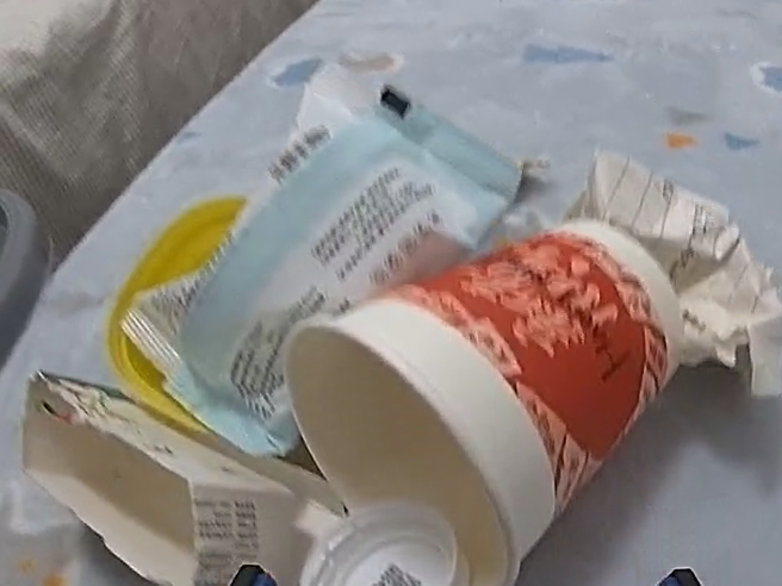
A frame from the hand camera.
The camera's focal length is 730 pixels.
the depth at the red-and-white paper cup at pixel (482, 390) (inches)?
About 5.4 in.

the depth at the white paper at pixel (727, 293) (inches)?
About 7.2 in.

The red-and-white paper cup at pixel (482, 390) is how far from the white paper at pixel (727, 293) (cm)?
Roughly 8.4 cm.

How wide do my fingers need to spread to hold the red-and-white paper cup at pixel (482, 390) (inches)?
Probably around 2.3 in.

